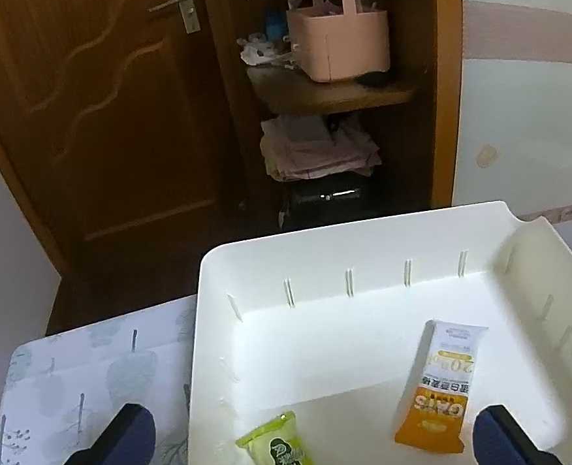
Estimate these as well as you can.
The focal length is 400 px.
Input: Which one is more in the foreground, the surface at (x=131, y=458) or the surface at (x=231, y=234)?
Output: That would be the surface at (x=131, y=458).
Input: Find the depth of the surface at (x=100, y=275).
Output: The depth is 153.1 cm.
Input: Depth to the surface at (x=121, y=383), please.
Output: 35.5 cm or so.
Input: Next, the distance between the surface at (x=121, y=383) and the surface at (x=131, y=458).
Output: Around 30.8 cm.
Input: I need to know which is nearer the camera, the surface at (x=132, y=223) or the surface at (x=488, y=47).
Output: It looks like the surface at (x=488, y=47) is nearer.
